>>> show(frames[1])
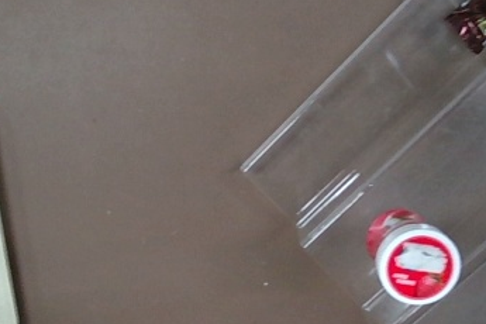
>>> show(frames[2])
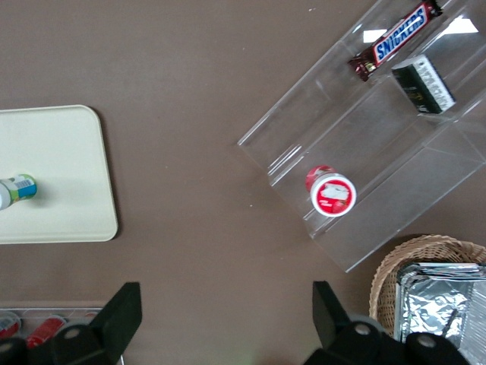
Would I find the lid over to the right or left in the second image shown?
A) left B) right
B

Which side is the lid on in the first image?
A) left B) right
B

